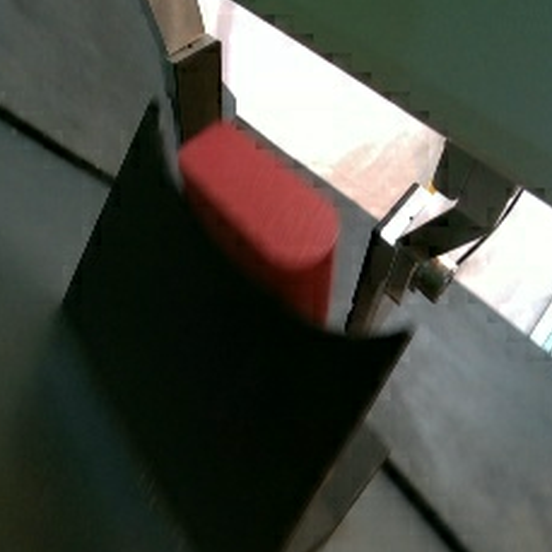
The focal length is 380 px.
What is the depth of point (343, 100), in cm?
62.0
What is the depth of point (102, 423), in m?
0.12
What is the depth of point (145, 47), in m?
0.44
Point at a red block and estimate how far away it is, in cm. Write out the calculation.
Pixel: (259, 210)
Endpoints: (185, 144), (331, 277)
Apparent size = sqrt((331 - 185)**2 + (277 - 144)**2) = 197 px
Actual size ~ 6.4 cm
Distance from the camera = focal length * actual size / apparent size = 380 * 6.4 / 197 = 12.3 cm
